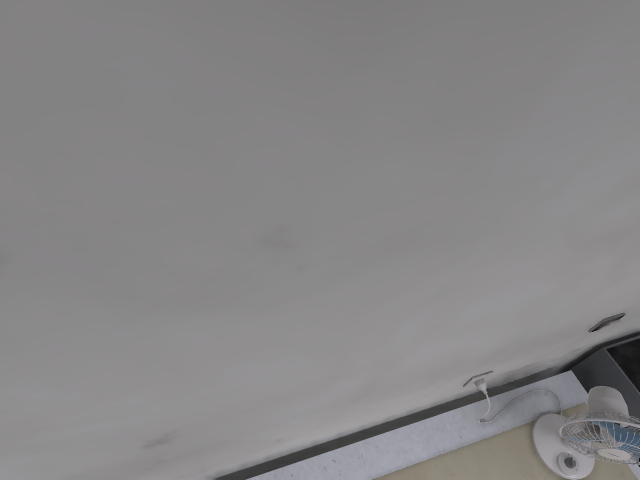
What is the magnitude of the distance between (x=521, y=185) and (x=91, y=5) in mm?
487

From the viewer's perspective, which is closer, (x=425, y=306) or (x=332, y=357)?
(x=425, y=306)

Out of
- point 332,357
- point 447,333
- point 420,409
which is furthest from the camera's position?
point 420,409

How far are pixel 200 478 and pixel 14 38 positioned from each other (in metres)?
1.357

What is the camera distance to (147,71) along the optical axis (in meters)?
0.266

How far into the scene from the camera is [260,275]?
49.0 cm

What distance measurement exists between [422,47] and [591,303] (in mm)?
1040

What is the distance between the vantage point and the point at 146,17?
242 millimetres

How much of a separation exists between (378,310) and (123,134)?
49.6 cm

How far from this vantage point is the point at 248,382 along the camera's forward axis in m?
0.751

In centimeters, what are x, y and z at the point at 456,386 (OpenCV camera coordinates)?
(46.7, 50.1, 136.4)

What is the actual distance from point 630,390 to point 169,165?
1.801 m

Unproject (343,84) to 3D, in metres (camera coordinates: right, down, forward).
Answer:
(0.019, -0.124, 0.319)

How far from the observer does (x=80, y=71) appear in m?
0.253

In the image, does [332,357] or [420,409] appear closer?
[332,357]

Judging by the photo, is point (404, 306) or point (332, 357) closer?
point (404, 306)

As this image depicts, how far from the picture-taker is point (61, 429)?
65.9cm

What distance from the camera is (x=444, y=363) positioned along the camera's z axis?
1.081 m

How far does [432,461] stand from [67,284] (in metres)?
1.343

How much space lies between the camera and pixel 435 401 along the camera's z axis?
1457 mm

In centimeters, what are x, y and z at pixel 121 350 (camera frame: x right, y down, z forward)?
(-26.2, 14.6, 52.6)

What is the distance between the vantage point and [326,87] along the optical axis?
1.038 ft

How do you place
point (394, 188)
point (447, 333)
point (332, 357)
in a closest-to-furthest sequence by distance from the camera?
point (394, 188) < point (332, 357) < point (447, 333)
